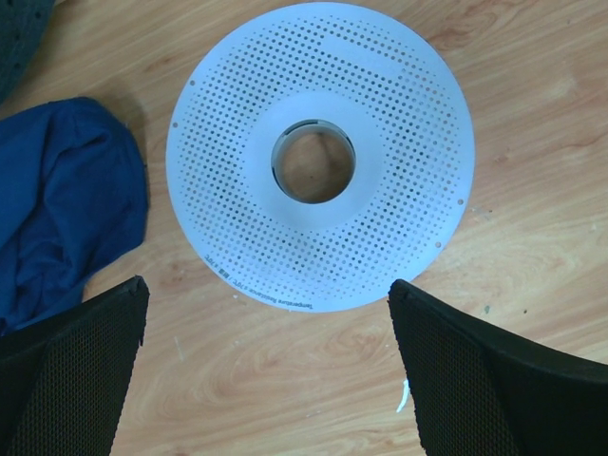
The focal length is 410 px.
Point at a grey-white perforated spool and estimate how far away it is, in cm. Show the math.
Position in the image: (324, 62)
Edges: (187, 237), (452, 75)
Size in pixels = sqrt((452 - 187)^2 + (237 - 75)^2) = 311 px
True size ≈ 19.9 cm
Distance = focal length * true size / size in pixels = 410 * 19.9 / 311 = 26.2 cm
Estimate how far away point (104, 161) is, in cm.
31.8
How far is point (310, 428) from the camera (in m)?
0.353
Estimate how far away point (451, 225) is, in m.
0.257
